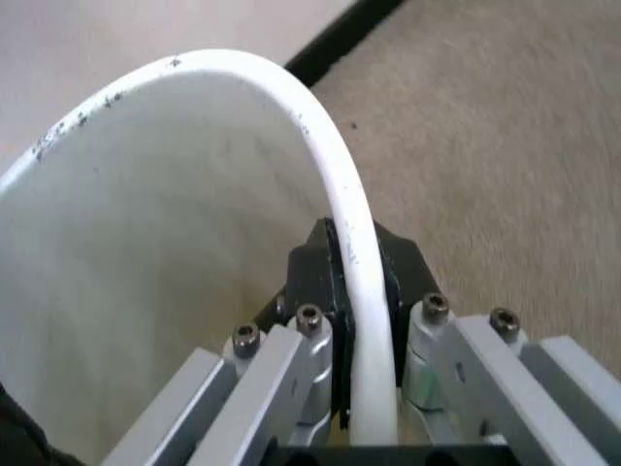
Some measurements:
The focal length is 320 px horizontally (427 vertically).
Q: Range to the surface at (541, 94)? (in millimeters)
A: About 393 millimeters
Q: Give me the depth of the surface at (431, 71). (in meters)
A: About 0.468 meters
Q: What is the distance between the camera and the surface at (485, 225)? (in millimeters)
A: About 353 millimeters
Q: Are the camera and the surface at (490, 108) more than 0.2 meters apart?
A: Yes
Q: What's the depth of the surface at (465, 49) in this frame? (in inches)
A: About 18.2 inches
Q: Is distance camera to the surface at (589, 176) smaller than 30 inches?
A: Yes
